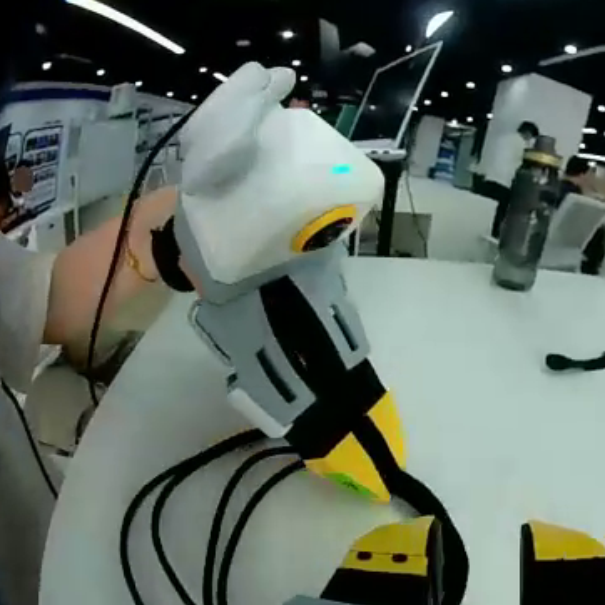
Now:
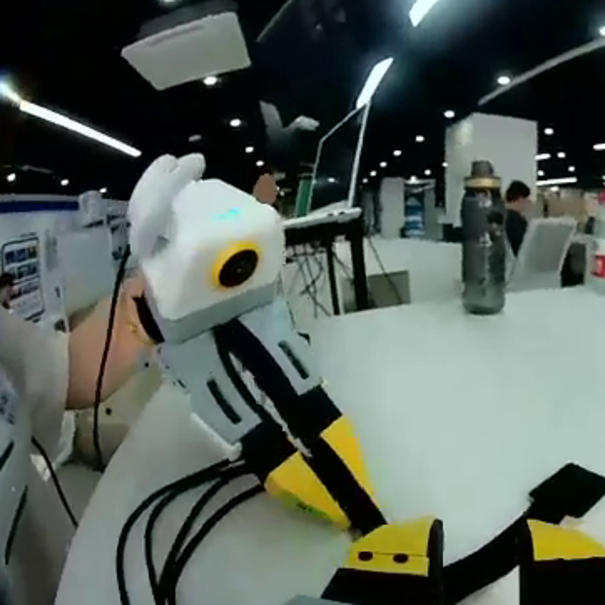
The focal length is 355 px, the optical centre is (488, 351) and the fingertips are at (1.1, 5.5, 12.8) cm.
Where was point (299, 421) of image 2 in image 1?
[346, 397]
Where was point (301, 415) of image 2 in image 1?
[348, 390]
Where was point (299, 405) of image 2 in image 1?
[347, 379]
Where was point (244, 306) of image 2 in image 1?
[301, 261]
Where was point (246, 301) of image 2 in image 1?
[305, 256]
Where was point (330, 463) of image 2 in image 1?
[374, 443]
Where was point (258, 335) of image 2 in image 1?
[308, 296]
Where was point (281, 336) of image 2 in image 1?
[331, 299]
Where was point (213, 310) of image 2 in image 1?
[272, 270]
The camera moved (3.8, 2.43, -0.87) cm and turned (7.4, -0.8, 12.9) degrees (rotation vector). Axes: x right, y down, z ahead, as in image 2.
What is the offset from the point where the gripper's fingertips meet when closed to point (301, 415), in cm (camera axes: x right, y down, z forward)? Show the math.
In image 1: (348, 390)
Lens distortion: too large to triangulate
Depth ~ 16.7 cm
Right of the camera ~ -9.9 cm
Down from the camera ~ 3.4 cm
Offset = (right, down, depth) - fingertips = (-9.9, 3.4, 16.7) - (1.1, 5.5, 12.8) = (-11.0, -2.1, 3.9) cm
If I closed now, would that point be between the fingertips? no
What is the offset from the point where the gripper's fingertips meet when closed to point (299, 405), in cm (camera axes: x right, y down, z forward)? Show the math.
In image 1: (347, 379)
Lens distortion: too large to triangulate
Depth ~ 16.8 cm
Right of the camera ~ -10.0 cm
Down from the camera ~ 2.9 cm
Offset = (right, down, depth) - fingertips = (-10.0, 2.9, 16.8) - (1.1, 5.5, 12.8) = (-11.1, -2.6, 4.0) cm
If I closed now, would that point be between the fingertips? no
